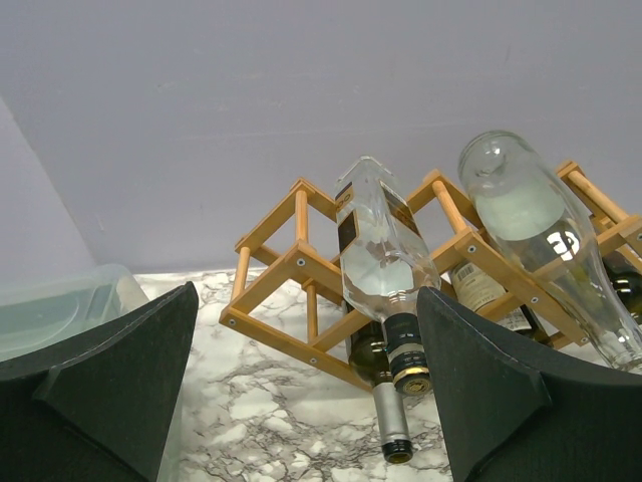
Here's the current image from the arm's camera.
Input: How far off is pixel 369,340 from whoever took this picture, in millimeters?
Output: Maybe 426 millimeters.
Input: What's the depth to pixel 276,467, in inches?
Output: 16.9 inches, roughly.
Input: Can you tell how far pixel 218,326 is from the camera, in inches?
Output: 23.3 inches, roughly.
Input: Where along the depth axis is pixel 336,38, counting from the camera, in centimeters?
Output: I'd say 48.2 centimeters.
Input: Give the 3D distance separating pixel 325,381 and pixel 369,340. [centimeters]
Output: My estimate is 12.1 centimeters.
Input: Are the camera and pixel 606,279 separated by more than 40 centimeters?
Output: No.
